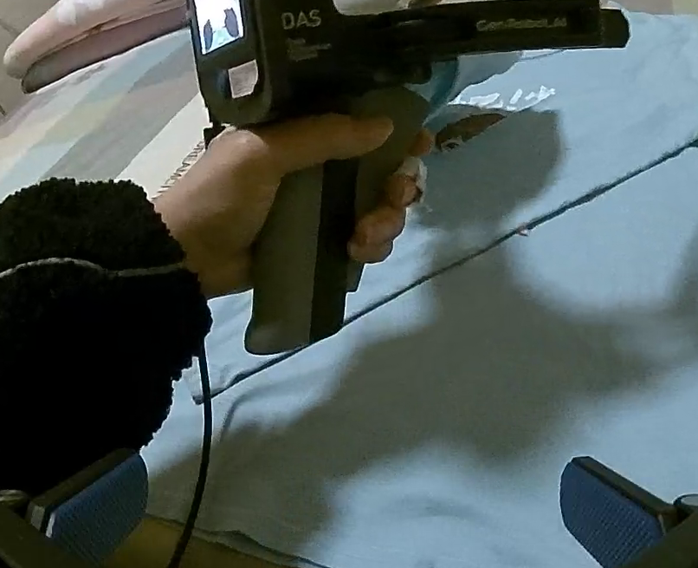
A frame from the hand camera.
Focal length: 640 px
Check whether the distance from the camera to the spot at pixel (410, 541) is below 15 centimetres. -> no
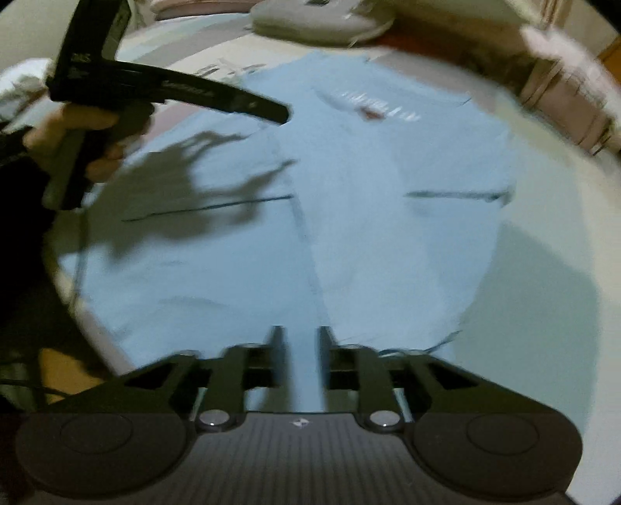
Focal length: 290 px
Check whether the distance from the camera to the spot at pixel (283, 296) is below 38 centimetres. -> yes
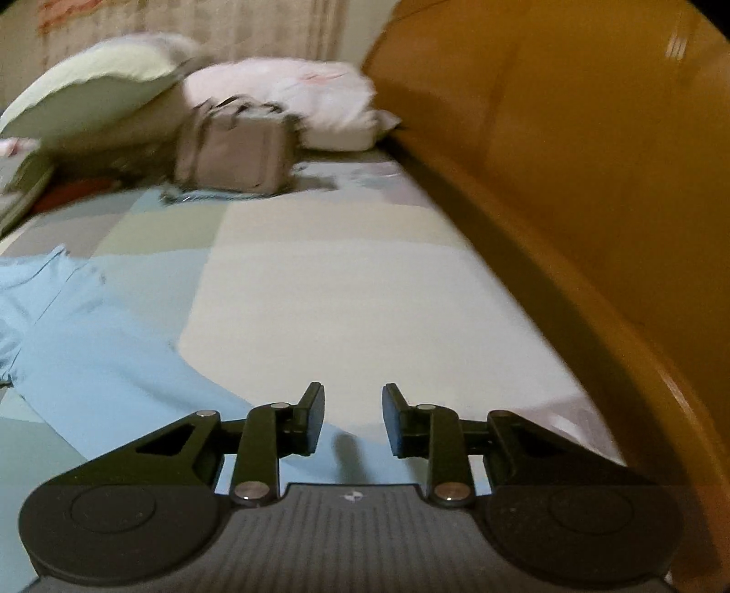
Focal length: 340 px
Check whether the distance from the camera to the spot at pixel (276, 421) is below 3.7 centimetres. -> no
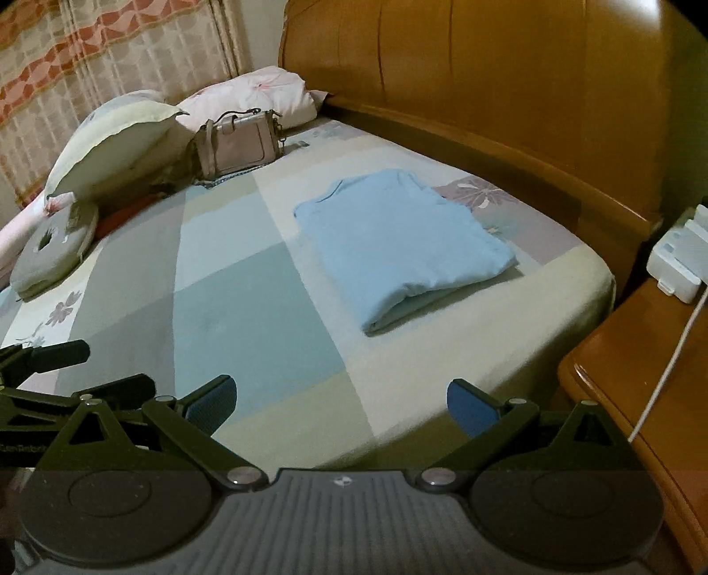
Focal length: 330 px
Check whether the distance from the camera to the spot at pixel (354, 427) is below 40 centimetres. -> yes
